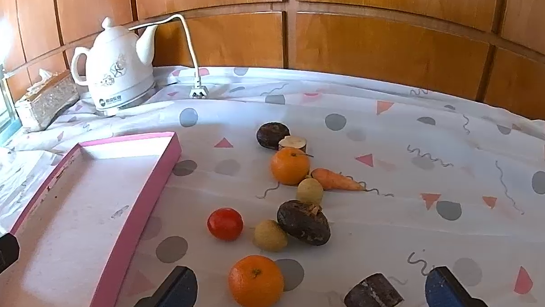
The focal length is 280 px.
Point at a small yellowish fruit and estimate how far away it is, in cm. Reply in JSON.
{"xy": [270, 237], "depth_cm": 22.7}
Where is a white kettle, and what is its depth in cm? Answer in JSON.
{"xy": [119, 70], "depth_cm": 41.2}
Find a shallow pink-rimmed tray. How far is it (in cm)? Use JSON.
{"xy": [79, 229], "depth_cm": 22.7}
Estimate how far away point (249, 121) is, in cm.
40.0
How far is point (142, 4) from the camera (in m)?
0.460
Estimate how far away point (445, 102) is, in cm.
47.1
